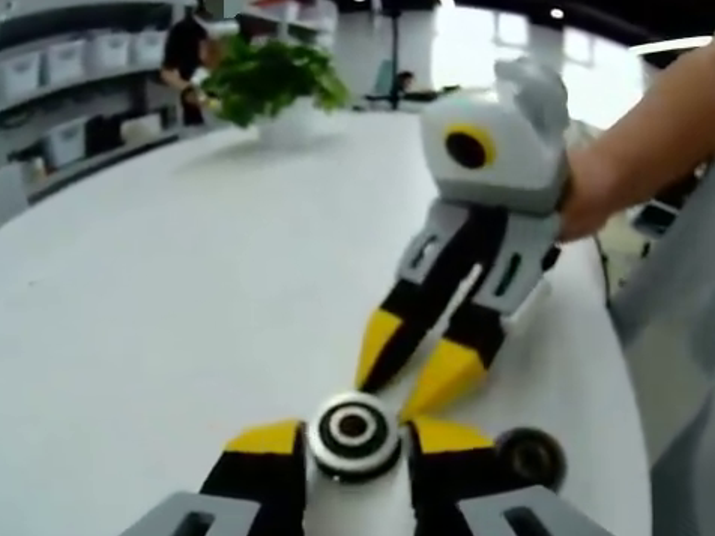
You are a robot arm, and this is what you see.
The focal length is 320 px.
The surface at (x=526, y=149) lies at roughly 13 cm from the camera.
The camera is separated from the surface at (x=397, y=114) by 145 cm.
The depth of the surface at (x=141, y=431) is 13 cm.
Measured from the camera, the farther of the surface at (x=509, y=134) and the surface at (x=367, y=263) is the surface at (x=367, y=263).
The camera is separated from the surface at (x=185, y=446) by 13 cm.
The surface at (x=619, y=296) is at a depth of 22 cm.
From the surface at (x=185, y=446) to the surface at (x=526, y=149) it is 22 cm.
